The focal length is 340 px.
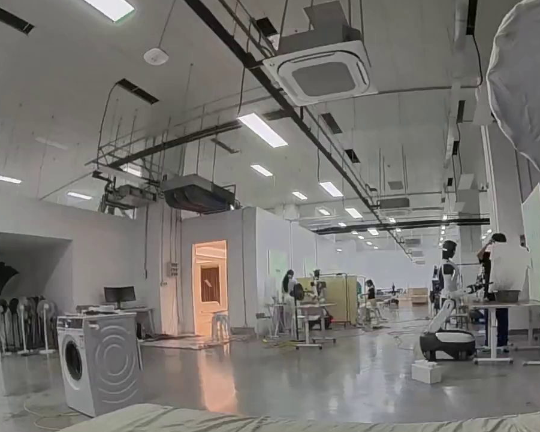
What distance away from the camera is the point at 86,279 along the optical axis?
7012mm

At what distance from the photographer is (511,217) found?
4.963m

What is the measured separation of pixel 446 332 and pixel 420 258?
371.9cm

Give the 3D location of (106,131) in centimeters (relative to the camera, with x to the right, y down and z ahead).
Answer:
(-417.8, -223.8, 810.7)

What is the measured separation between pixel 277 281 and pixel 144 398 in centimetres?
528.1

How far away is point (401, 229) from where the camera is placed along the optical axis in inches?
295.45

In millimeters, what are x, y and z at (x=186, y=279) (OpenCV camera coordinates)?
(-2071, 1447, 8211)

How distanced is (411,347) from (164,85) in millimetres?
6870

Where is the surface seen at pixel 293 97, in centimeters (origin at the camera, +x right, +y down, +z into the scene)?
(22.2, -143.1, 405.2)

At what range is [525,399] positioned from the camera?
5.909 ft

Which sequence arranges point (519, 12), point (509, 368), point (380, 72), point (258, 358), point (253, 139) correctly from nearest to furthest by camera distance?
point (519, 12), point (509, 368), point (258, 358), point (380, 72), point (253, 139)

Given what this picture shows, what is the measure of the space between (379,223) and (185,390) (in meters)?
5.882

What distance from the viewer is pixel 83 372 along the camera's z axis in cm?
243.7

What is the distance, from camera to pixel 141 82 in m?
6.678

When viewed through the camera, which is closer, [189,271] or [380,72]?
[380,72]

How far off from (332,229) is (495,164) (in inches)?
159.74

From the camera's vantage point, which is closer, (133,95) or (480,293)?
(480,293)

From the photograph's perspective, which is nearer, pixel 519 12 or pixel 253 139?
pixel 519 12

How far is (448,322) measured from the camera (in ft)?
13.096

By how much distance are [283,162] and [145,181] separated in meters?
3.377

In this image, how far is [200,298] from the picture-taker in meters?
8.024

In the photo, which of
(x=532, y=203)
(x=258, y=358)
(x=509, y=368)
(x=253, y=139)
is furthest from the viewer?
(x=253, y=139)

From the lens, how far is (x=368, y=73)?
138.85 inches
